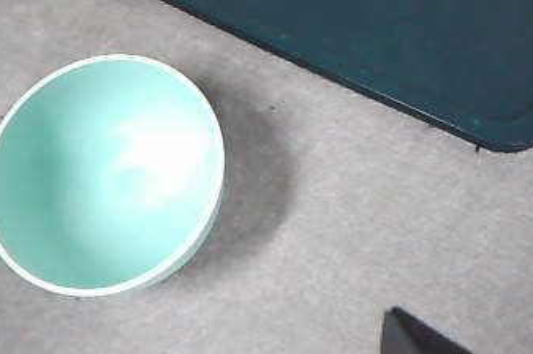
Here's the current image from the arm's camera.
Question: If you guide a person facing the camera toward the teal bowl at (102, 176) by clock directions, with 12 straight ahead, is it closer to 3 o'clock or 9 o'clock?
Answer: 3 o'clock

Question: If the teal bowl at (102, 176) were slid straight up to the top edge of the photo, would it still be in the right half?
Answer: No

